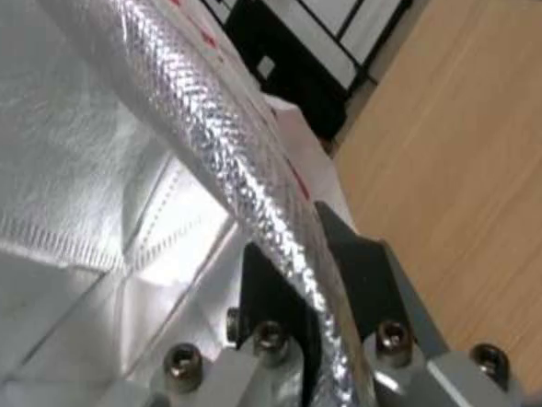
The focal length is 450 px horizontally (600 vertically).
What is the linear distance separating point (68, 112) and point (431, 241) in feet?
1.118

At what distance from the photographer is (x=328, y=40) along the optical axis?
263.3cm

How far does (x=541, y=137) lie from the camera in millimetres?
369

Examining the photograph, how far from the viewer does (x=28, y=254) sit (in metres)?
0.223

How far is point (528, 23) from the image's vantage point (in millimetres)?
448

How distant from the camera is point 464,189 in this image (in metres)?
0.426

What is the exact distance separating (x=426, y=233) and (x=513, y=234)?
4.00 inches

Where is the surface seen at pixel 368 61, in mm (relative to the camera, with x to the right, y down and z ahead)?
(591, -646, 2733)

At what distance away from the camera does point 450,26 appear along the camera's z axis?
1.912ft

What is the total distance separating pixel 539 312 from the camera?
0.303 m

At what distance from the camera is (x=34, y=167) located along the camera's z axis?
0.220 m

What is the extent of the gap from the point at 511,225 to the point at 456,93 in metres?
0.181

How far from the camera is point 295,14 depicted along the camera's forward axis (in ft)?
8.354

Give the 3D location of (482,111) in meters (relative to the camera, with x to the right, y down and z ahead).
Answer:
(0.213, -0.069, 0.450)

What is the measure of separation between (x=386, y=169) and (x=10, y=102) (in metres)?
0.448

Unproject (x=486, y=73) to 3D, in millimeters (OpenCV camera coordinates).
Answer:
(227, -103, 472)

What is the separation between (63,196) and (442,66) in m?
0.476

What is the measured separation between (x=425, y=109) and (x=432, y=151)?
0.234 ft
